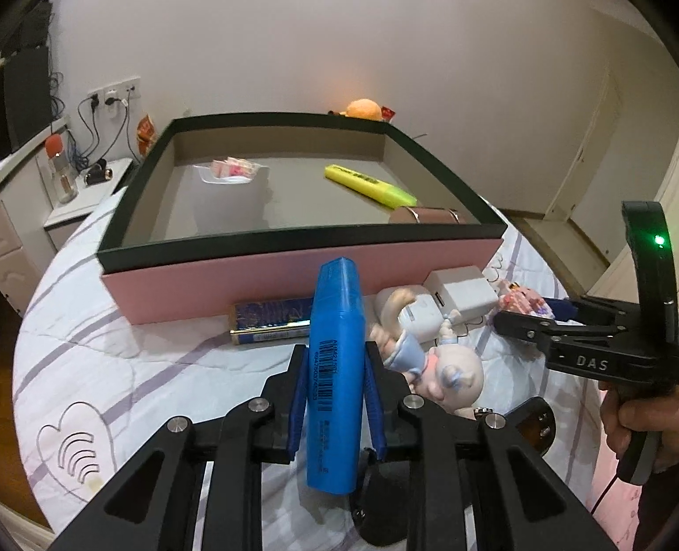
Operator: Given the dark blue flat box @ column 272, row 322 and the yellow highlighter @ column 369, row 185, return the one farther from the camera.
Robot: That would be the yellow highlighter.
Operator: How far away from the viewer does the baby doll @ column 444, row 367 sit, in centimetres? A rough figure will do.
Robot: About 12 cm from the camera.
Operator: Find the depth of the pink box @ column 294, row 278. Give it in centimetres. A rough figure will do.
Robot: Around 15 cm.
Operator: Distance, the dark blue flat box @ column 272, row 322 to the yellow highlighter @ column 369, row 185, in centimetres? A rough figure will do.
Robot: My estimate is 18 cm.
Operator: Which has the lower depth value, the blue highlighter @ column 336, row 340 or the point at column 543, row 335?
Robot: Closer: the blue highlighter @ column 336, row 340
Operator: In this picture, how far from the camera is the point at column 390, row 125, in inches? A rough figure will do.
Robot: Close to 13 in.
